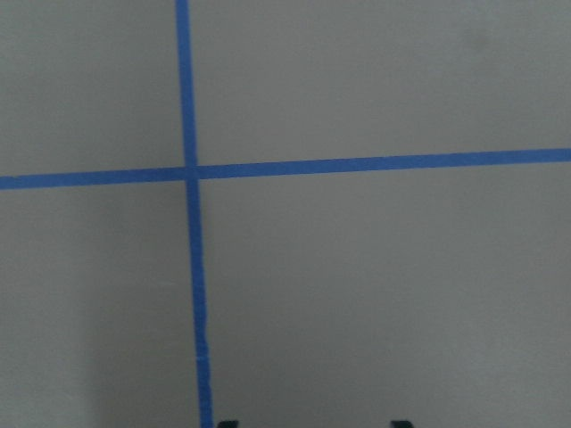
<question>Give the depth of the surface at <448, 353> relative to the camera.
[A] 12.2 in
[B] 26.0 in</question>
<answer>A</answer>
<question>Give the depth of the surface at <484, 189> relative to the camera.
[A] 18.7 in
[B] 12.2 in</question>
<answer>B</answer>
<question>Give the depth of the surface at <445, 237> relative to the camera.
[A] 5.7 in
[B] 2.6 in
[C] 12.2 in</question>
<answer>C</answer>
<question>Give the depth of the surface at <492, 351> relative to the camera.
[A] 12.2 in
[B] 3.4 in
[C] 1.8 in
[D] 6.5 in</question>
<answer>A</answer>
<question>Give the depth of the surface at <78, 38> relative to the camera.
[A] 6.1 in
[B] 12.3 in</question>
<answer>B</answer>
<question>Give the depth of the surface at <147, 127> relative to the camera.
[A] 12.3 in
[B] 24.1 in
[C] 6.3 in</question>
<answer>A</answer>
